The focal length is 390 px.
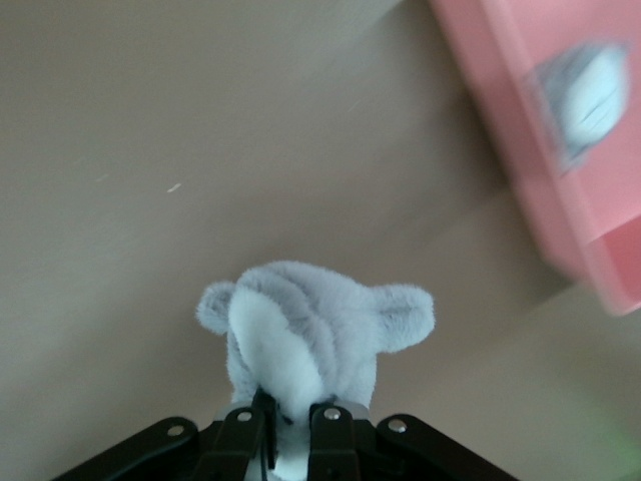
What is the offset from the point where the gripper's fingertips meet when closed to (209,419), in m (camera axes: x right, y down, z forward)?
(-0.117, 0.141, 0.272)

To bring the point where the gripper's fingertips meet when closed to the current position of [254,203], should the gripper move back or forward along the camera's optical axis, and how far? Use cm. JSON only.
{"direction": "forward", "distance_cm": 20.9}

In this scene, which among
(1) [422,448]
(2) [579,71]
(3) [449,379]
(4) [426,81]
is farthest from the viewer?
(3) [449,379]

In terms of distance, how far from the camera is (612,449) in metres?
0.475

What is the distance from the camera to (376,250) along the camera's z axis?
0.390m

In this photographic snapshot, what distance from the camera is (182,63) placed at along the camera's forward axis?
13.21 inches

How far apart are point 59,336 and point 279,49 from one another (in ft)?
1.182

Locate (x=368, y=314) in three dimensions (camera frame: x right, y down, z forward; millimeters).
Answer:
(18, 29, 158)

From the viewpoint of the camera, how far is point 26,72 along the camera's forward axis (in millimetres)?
332

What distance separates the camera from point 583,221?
29.2 centimetres

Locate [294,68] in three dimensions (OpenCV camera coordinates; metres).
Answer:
(-0.025, -0.153, 0.341)

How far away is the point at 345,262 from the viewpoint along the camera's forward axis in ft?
1.289

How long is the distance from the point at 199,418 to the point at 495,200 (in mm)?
394

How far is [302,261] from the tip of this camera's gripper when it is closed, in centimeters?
23.0

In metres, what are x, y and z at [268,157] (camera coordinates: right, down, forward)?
(-0.050, -0.078, 0.361)

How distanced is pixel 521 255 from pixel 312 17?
303mm

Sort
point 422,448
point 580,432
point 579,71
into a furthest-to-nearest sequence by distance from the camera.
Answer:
point 580,432 → point 579,71 → point 422,448

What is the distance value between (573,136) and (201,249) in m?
0.337

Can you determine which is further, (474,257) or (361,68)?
(474,257)

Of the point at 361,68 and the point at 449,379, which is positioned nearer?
the point at 361,68

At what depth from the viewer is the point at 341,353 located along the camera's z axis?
0.458ft

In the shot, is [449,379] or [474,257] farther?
[449,379]

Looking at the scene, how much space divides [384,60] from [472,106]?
0.091 meters

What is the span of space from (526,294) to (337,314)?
1.106 feet

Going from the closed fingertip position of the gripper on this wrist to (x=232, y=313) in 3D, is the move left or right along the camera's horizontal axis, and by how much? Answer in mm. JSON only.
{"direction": "left", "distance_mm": 24}

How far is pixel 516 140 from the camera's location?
1.040ft

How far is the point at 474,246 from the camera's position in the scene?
0.393 m
